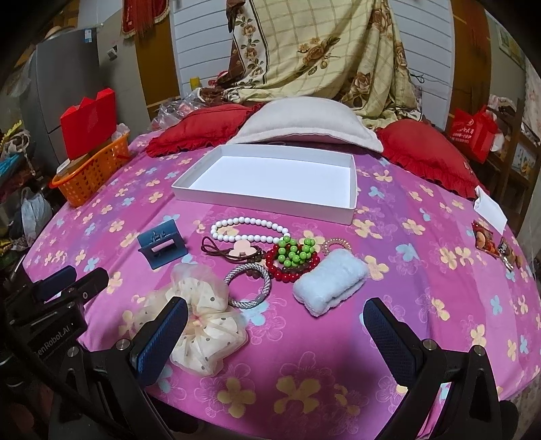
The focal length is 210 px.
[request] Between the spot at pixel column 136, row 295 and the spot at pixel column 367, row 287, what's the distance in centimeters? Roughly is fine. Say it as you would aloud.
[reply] thirty-one centimetres
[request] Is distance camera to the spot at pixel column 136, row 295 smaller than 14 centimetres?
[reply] no
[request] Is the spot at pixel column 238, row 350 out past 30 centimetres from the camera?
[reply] no
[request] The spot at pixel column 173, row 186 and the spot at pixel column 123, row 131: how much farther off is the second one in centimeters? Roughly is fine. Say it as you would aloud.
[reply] thirteen centimetres
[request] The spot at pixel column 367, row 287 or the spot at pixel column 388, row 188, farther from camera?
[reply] the spot at pixel column 388, row 188
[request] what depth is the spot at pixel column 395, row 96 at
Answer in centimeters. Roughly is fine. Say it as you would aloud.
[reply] seventy-six centimetres
